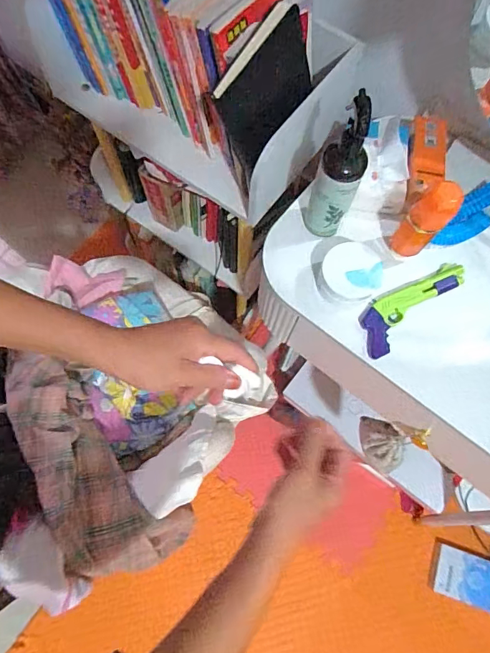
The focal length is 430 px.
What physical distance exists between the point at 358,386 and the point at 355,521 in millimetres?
387

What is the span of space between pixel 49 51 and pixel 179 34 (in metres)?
1.083

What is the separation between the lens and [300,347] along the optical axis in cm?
119.4

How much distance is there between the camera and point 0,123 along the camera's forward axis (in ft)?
4.456

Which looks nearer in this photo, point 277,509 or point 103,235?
point 277,509

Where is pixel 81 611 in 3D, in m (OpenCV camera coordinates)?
(-0.433, 0.755, 1.141)

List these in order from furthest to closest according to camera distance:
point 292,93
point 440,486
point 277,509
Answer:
point 440,486
point 292,93
point 277,509

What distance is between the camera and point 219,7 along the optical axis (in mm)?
515

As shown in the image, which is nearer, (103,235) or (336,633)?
(336,633)

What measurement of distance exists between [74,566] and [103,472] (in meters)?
0.123

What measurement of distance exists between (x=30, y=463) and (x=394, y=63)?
2.477 feet

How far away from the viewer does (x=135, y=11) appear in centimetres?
56.0

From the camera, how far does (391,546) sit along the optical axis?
1.157 meters

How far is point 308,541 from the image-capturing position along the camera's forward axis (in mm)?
1191

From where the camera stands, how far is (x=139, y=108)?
0.714 metres

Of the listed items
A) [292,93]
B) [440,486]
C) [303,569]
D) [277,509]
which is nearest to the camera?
[277,509]

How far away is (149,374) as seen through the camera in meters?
0.354

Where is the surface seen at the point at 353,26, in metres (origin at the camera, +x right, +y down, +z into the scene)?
(0.148, -0.411, 0.590)

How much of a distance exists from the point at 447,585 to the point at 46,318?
1.251m

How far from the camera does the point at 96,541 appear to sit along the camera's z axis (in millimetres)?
576

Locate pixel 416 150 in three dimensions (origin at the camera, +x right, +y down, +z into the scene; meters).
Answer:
(0.240, -0.247, 0.606)

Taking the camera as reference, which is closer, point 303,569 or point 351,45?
point 351,45

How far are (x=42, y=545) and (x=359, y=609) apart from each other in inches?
36.25
